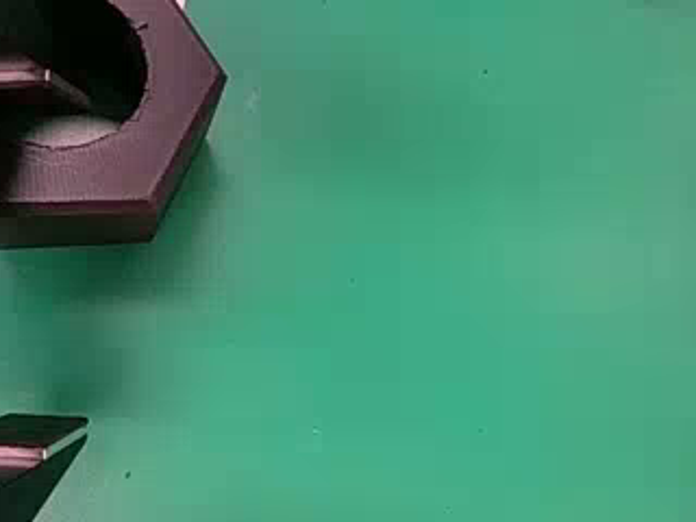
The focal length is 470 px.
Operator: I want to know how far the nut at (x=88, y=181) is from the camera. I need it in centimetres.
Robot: About 12.5 centimetres
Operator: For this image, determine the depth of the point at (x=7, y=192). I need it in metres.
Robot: About 0.118 metres
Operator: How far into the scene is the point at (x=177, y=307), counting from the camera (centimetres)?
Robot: About 17.6 centimetres
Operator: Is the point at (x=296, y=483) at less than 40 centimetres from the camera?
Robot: Yes
